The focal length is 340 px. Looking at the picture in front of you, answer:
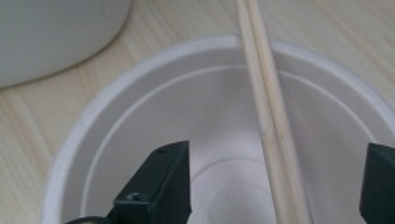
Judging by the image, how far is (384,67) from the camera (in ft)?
0.61

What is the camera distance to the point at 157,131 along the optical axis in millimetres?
151

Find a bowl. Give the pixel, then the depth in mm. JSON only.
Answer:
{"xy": [148, 95], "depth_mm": 143}

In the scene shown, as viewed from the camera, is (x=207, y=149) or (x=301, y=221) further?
(x=207, y=149)

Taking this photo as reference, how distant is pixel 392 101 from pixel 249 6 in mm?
99

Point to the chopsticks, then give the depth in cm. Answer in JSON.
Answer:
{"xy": [276, 142], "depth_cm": 11.4}

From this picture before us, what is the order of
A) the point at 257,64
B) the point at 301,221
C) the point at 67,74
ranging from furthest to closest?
the point at 67,74 → the point at 257,64 → the point at 301,221

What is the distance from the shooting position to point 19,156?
6.87 inches

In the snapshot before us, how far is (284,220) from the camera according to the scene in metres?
0.10

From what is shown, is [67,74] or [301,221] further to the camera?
[67,74]

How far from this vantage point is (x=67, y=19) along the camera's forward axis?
0.560 feet

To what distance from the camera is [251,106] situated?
0.516 feet

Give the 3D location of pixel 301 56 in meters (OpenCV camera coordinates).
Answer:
(0.043, -0.023, 0.139)

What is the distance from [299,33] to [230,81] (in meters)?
0.08

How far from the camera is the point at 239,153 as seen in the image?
16.5cm

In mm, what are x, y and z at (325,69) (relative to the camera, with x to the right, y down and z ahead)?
(53, -18, 136)

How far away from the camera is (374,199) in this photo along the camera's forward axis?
0.08 meters

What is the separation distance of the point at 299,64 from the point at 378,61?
81 millimetres

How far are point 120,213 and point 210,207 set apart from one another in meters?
0.09
